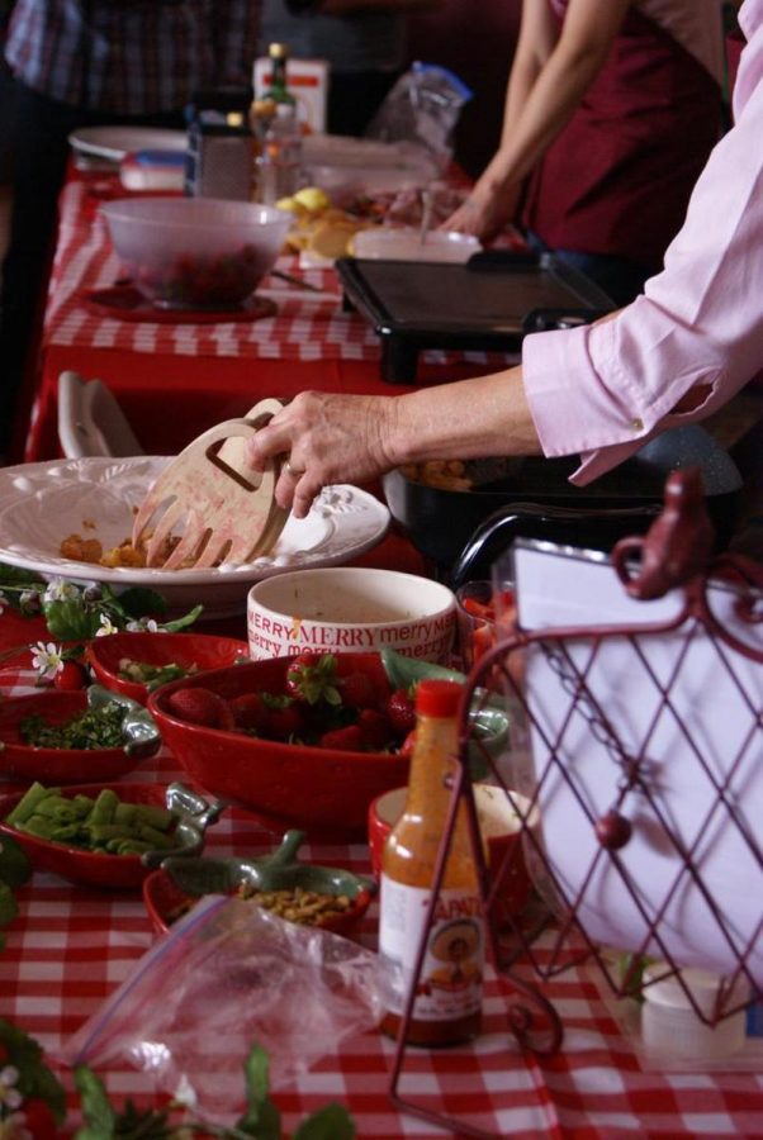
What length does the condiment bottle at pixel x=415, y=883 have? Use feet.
0.6 feet
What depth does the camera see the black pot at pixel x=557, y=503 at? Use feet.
6.1 feet
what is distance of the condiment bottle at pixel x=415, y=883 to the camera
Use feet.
4.2 feet
